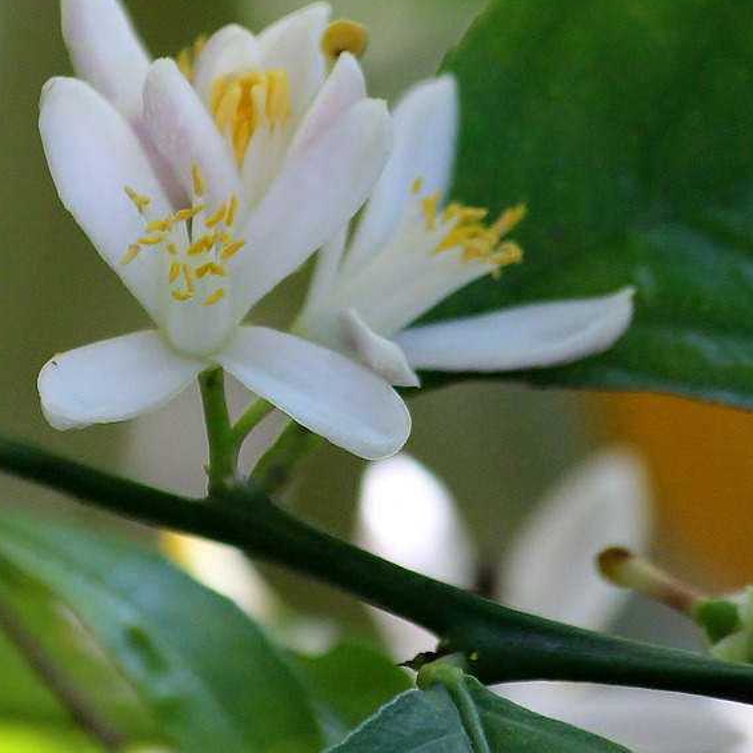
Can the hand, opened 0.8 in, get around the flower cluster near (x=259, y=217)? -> no
